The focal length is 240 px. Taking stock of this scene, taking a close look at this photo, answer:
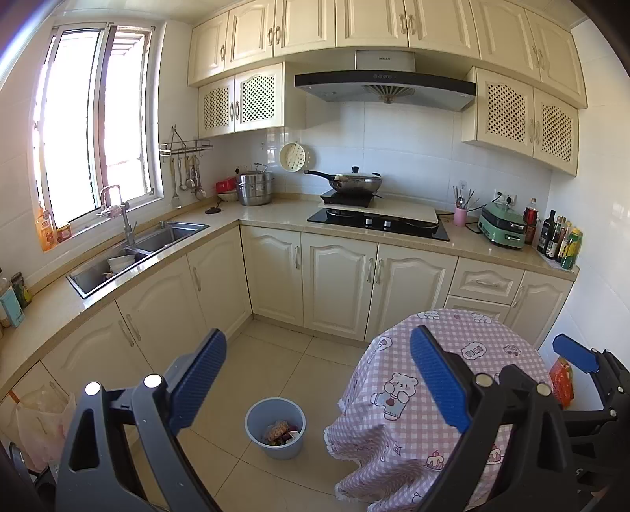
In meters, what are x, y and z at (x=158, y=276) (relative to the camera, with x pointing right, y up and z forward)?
(-0.681, -0.058, 0.879)

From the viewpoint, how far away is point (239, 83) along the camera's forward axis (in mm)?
1242

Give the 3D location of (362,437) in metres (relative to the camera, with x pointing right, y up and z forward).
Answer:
(0.113, -0.436, 0.485)

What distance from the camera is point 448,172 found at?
1.34 m

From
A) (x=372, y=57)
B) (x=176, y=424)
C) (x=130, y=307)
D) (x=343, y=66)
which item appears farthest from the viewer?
(x=343, y=66)

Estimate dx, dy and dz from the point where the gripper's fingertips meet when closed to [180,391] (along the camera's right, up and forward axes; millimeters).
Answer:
(-53, -15, -57)

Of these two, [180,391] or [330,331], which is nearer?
[180,391]

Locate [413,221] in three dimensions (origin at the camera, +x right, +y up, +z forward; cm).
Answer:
(49.0, 21.1, 116.6)

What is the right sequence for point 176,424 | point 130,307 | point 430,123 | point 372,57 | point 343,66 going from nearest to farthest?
point 176,424 → point 130,307 → point 372,57 → point 343,66 → point 430,123

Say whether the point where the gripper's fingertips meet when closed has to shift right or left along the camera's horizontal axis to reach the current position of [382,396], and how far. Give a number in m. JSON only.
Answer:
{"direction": "right", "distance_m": 0.144}

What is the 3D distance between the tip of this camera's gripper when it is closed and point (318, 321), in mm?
1419

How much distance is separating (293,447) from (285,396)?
16.94 inches

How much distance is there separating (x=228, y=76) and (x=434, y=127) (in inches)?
56.16

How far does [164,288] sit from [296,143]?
1.30 metres

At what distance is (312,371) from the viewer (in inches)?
52.67

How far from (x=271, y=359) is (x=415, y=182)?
1474 mm

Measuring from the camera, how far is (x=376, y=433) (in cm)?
44.6

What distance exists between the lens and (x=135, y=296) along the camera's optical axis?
2.520 feet

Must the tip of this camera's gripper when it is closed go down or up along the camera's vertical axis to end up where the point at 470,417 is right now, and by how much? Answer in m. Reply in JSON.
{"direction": "down", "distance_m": 0.021}

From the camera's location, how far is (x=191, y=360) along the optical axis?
0.294 feet

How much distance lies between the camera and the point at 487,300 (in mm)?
1038

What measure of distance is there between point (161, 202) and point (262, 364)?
1.27m

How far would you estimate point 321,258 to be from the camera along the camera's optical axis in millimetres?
1300

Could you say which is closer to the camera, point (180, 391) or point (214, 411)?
point (180, 391)

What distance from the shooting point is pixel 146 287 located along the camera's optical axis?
82.3cm

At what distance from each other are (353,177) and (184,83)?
57.04 inches

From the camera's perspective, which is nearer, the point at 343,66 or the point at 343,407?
the point at 343,407
